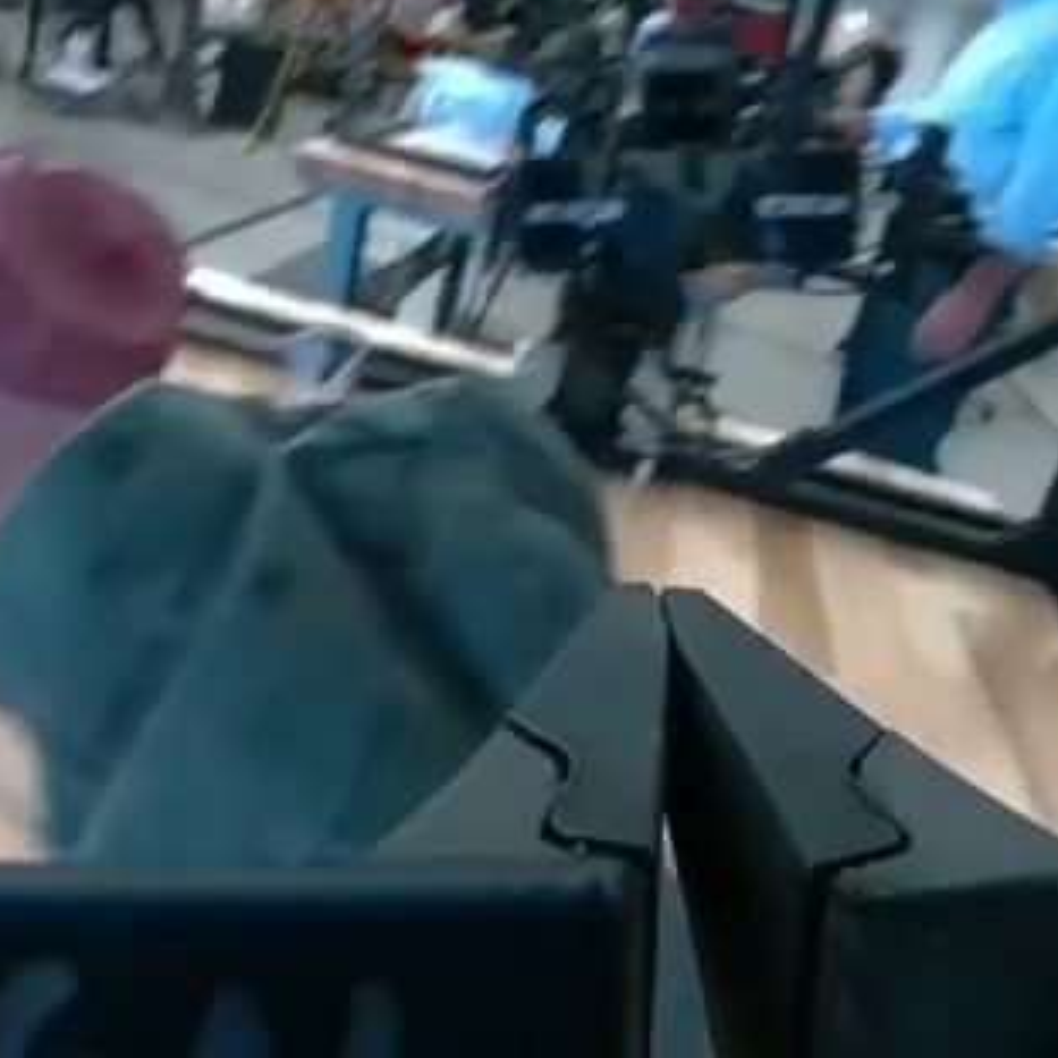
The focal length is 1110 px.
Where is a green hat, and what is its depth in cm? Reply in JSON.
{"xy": [297, 617], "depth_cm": 24.6}
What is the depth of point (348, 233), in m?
1.773
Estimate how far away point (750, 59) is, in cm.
61.4
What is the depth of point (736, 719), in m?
0.077
